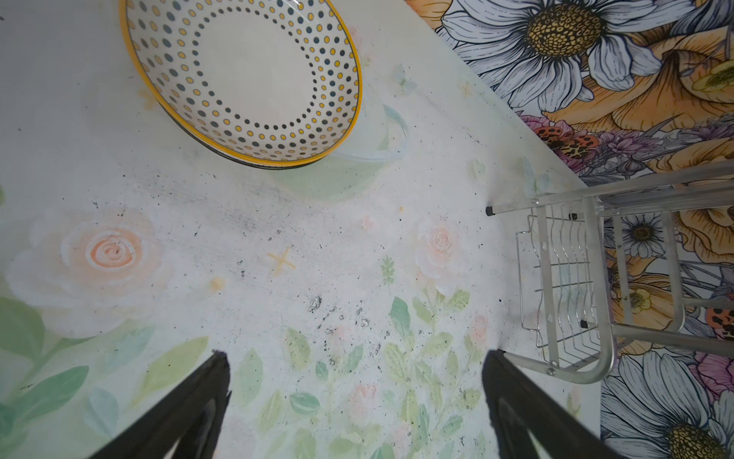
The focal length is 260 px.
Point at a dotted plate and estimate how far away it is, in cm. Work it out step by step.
Location: (250, 70)
Endpoints: (147, 84), (360, 84)
Apparent span = 360 - 147 = 213 px
Real span ≈ 19.4 cm
Depth = focal length * real span / apparent span = 260 * 19.4 / 213 = 23.7 cm
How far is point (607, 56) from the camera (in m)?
0.41
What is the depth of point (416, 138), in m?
0.40
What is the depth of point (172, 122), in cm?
24.5
